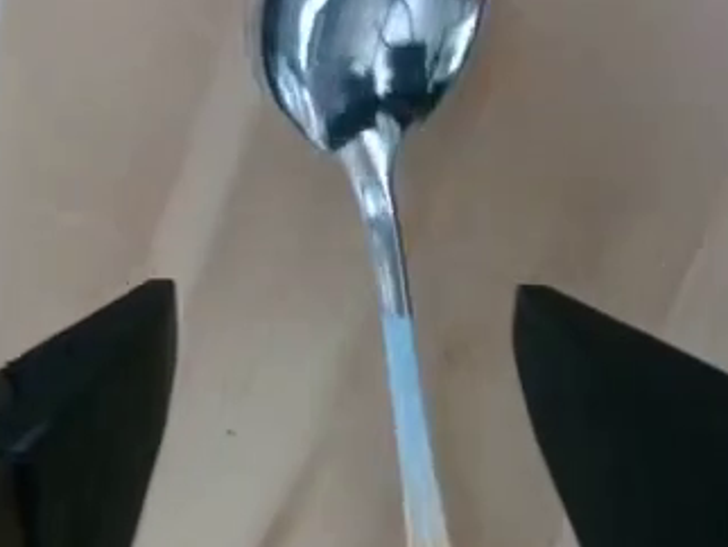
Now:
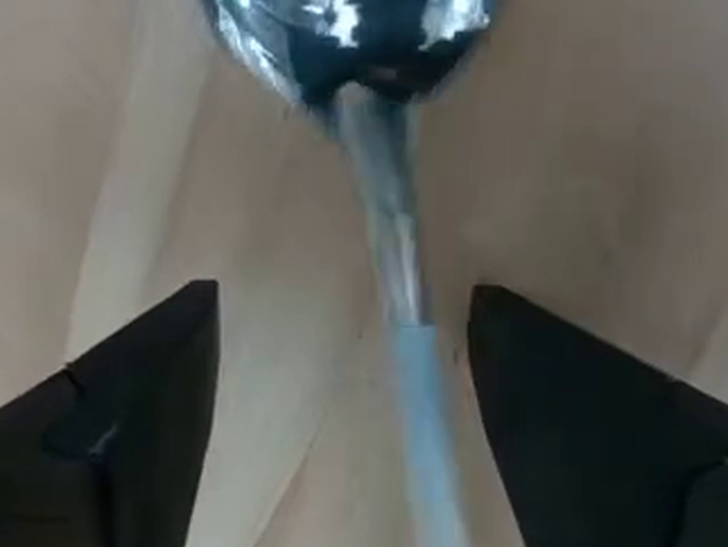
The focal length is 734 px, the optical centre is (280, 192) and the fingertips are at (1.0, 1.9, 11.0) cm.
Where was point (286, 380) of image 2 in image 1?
[301, 379]
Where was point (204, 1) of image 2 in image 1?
[266, 63]
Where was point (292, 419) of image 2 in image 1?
[303, 412]
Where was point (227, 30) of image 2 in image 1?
[284, 87]
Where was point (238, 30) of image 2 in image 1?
[296, 87]
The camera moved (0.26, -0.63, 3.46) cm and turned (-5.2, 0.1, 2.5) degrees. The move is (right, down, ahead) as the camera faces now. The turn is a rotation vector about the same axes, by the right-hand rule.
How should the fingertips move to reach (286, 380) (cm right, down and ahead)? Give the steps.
Same point in image 1: (301, 379)
Lens distortion: small
Without the rotation = (301, 379) rotated by (5.2, -0.1, -2.5) degrees = (306, 308)
Disparity in y = 308 − 380 = -72 px
Pixels from centre = 308 − 192 = 116 px
Depth = (focal length × move down − pixels from centre × move ahead) ÷ disparity = (734 × (-0.63) − 116 × 3.46) ÷ (-72) = (-462.42 − 401.36) ÷ (-72) = -863.78 ÷ (-72) = 12.0 cm
Right of the camera = (x − centre x) × depth ÷ focal length = (286 − 280) × 12.0 ÷ 734 = 0.1 cm
Down from the camera = (y − centre y) × depth ÷ focal length = (380 − 192) × 12.0 ÷ 734 = 3.1 cm
Offset = (right, down, depth) − fingertips = (0.1, 3.1, 12.0) − (1.0, 1.9, 11.0) = (-0.9, 1.2, 1.0) cm
Between the fingers? maybe
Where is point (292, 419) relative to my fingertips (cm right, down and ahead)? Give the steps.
Same point in image 1: (303, 412)
Lens distortion: small
Without the rotation = (303, 412) rotated by (5.2, -0.1, -2.5) degrees = (309, 340)
Disparity in y = 340 − 419 = -79 px
Pixels from centre = 340 − 192 = 148 px
Depth = (focal length × move down − pixels from centre × move ahead) ÷ disparity = (734 × (-0.63) − 148 × 3.46) ÷ (-79) = (-462.42 − 512.08) ÷ (-79) = -974.5 ÷ (-79) = 12.3 cm
Right of the camera = (x − centre x) × depth ÷ focal length = (292 − 280) × 12.3 ÷ 734 = 0.2 cm
Down from the camera = (y − centre y) × depth ÷ focal length = (419 − 192) × 12.3 ÷ 734 = 3.8 cm
Offset = (right, down, depth) − fingertips = (0.2, 3.8, 12.3) − (1.0, 1.9, 11.0) = (-0.8, 1.9, 1.3) cm
Between the fingers? no
